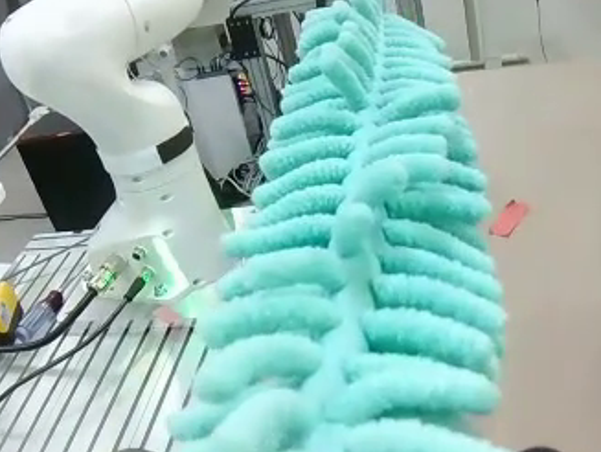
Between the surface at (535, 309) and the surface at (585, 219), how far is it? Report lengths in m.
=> Roughly 0.123 m
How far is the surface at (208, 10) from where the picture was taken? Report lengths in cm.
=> Roughly 216.6 cm
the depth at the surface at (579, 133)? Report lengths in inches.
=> Roughly 26.4 in
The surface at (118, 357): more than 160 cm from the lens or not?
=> No
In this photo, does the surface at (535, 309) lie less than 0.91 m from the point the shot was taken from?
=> Yes
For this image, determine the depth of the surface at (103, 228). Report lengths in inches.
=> Roughly 32.5 in
